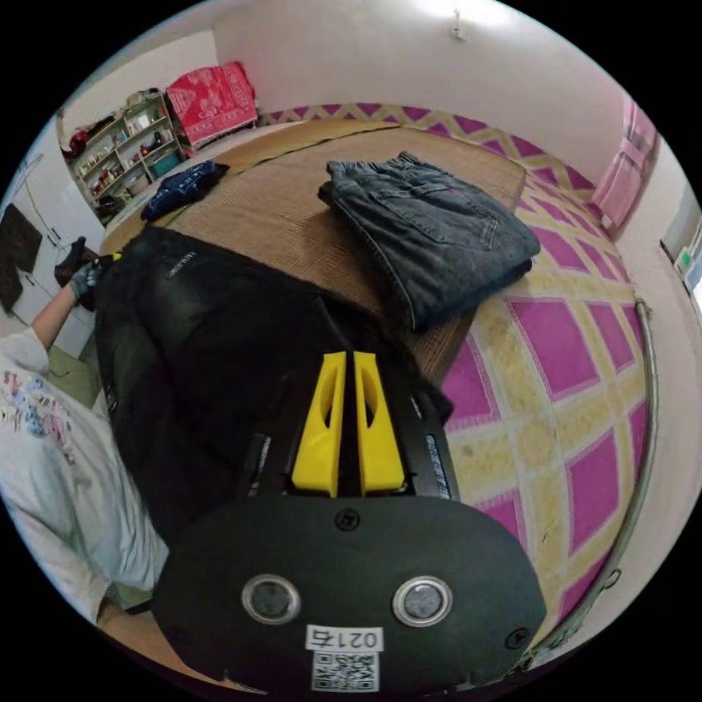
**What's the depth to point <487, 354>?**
0.247 m

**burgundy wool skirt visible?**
no

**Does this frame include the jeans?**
yes

